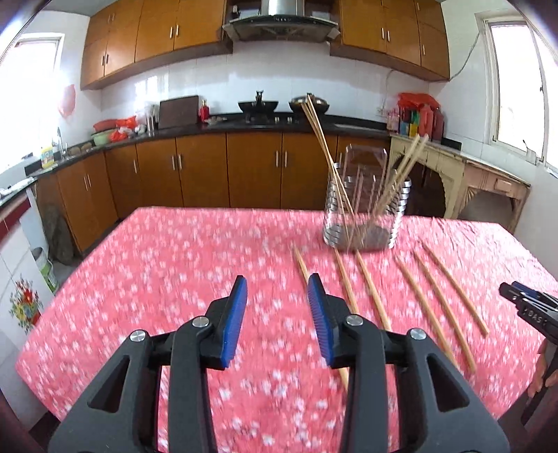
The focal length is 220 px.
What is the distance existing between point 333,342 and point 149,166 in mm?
1757

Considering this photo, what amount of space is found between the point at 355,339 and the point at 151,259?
1.151 feet

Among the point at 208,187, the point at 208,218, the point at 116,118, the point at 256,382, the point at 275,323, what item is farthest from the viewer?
the point at 116,118

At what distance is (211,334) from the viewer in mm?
71

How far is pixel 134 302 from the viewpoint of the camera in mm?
234

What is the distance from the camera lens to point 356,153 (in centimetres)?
34.6

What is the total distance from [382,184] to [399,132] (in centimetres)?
183.7

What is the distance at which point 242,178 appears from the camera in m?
1.486

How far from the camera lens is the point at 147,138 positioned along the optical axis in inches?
51.26

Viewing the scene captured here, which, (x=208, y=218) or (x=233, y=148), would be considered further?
(x=233, y=148)

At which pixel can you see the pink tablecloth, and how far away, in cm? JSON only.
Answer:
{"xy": [174, 265], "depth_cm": 31.2}

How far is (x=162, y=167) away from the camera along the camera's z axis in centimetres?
141.6

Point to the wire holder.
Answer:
[362,209]

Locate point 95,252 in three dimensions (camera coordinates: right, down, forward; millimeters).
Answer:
(-363, 52, 310)

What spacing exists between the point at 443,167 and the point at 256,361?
1070mm

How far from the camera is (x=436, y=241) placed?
392 mm

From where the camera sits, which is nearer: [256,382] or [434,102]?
[256,382]

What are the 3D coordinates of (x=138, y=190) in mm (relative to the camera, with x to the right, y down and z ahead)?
(-1163, -303, 1501)

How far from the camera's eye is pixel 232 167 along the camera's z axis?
4.728 feet
